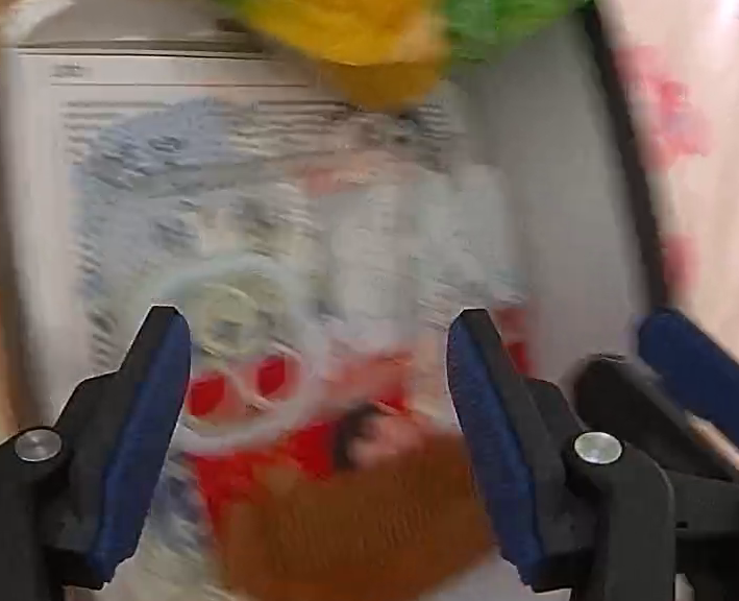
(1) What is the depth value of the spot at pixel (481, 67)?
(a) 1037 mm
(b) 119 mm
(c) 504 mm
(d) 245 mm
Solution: d
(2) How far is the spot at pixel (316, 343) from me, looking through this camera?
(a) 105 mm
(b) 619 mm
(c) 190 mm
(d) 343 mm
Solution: c
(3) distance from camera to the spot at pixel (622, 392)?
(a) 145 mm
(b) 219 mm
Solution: a
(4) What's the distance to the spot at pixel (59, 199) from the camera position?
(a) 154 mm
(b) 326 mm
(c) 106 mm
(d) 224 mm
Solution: a
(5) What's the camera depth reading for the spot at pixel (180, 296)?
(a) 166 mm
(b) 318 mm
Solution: a
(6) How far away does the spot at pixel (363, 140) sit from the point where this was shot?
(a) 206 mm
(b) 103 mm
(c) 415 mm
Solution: a
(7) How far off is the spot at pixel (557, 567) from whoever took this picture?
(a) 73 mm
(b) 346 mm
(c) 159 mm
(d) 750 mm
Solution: a
